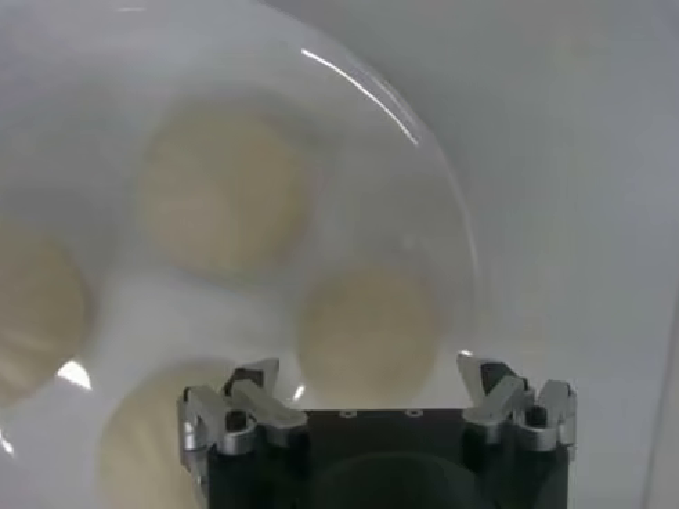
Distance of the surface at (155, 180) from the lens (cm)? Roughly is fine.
23 centimetres
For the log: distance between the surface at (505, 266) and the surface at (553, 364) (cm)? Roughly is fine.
8 centimetres
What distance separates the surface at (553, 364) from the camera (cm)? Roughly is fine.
30 centimetres
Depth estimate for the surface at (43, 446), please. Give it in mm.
219 millimetres
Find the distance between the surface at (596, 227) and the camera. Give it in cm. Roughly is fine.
31 centimetres
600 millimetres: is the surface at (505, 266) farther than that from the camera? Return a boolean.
false
